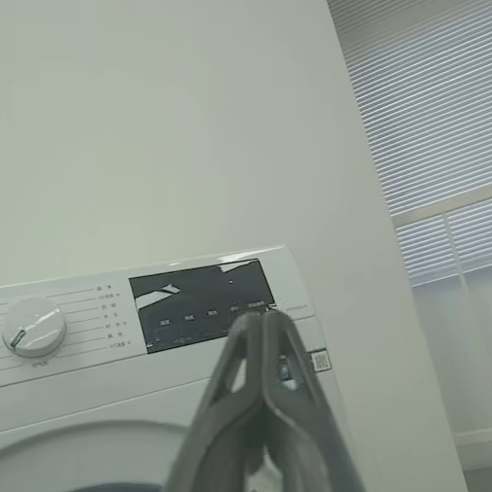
(1) How wide is the dial @ column 34, row 326, for grasping purposes? (Unit: cm) Leave out the unit.
Solution: 5.6
(2) At what distance from the camera does the dial @ column 34, row 326 appear? (Unit: cm) Leave out the unit.
Solution: 43.8
